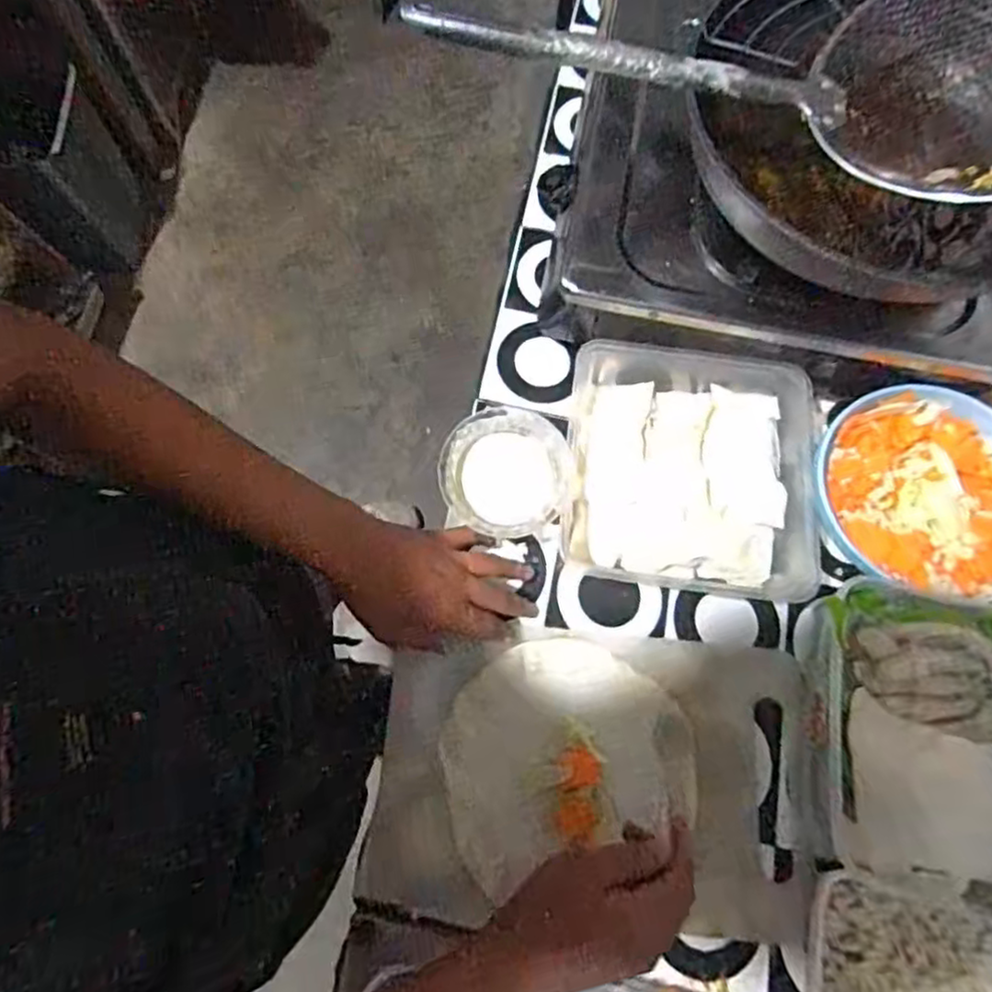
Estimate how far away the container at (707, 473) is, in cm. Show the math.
Edge pixels: (692, 351), (692, 591)
Actual size ≈ 20.5 cm
Size in pixels = 591 - 351 = 240 px
Focal length ≈ 680 px
Depth = focal length · actual size / size in pixels = 680 · 20.5 / 240 = 58.1 cm
